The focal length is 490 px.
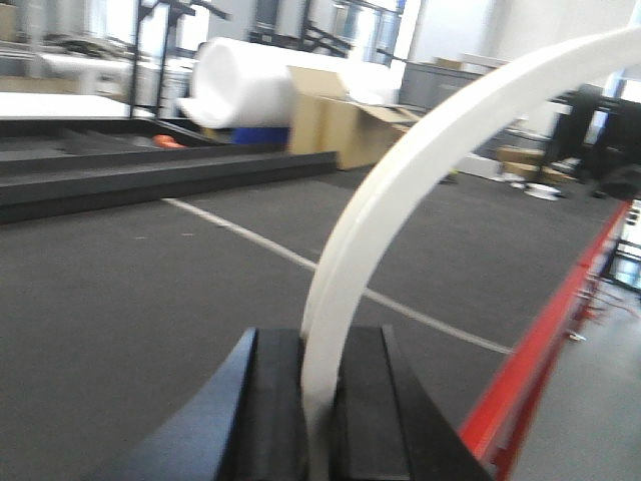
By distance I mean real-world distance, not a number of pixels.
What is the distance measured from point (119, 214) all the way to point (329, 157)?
82.0 cm

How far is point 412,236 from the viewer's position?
4.069 feet

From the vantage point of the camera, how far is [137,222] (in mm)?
1049

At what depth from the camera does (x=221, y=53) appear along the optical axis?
1805 millimetres

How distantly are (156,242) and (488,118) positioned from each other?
94.1cm

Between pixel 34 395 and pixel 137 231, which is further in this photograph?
pixel 137 231

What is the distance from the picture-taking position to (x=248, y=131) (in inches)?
78.21

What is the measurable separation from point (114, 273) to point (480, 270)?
75.9 centimetres

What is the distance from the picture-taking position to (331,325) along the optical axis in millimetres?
102

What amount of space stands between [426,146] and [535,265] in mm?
1203

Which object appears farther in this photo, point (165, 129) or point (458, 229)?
point (165, 129)

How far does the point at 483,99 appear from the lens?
0.097 m

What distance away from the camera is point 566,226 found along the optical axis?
154.8 cm

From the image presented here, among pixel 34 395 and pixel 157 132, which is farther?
pixel 157 132

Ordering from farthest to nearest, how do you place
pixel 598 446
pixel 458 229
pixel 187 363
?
pixel 598 446 > pixel 458 229 > pixel 187 363

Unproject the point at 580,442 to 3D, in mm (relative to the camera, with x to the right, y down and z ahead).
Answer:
(985, 811, 1804)

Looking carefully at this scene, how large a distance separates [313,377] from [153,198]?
3.776 feet

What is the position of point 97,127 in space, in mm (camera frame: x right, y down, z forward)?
(-783, -340, 1825)

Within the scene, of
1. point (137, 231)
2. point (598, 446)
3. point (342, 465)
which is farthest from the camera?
point (598, 446)

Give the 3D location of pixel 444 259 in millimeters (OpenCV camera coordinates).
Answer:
(308, 90, 1129)

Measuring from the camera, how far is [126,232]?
3.244ft

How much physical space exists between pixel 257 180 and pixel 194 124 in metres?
0.755

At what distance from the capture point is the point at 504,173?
222.2cm
